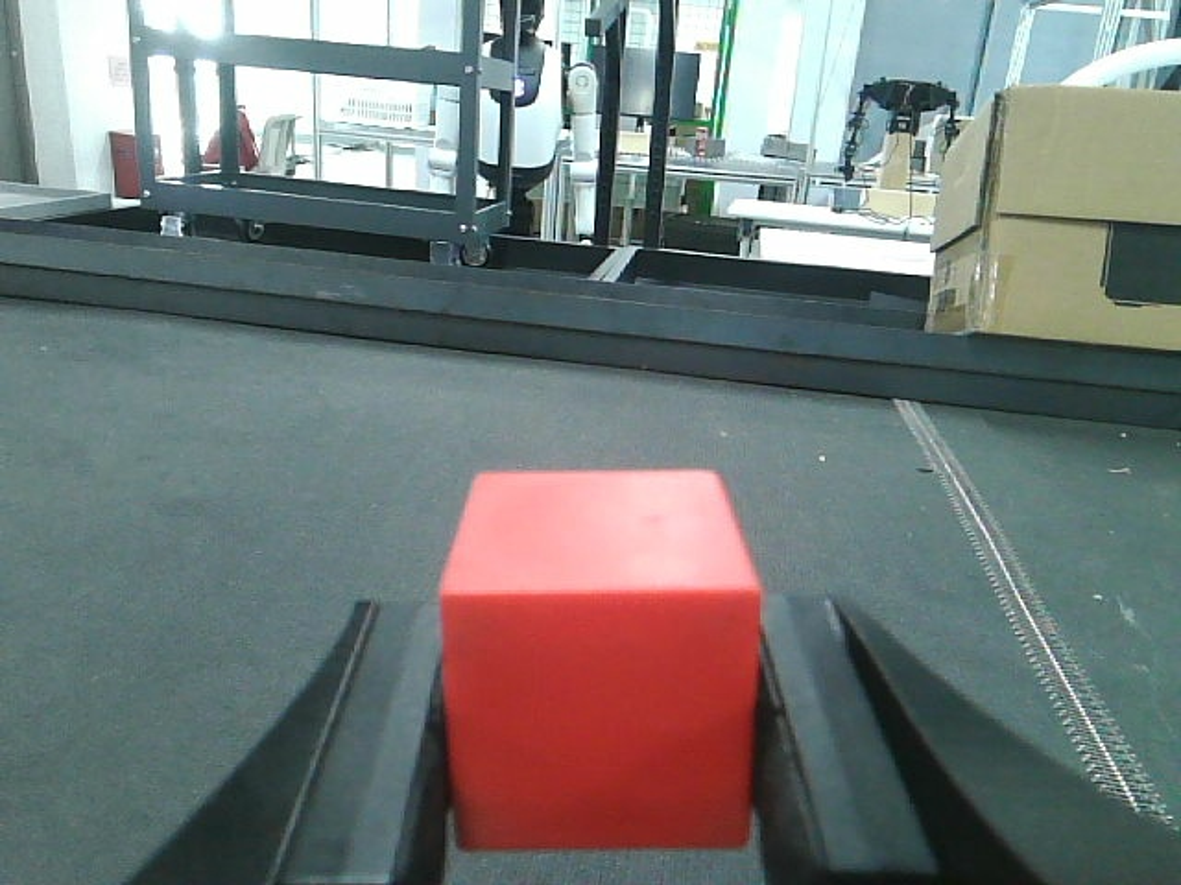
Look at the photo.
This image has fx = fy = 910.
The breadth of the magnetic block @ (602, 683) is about 3.3 cm.
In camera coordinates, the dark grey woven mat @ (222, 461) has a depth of 70.9 cm.
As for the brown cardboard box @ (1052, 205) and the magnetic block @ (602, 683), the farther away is the brown cardboard box.
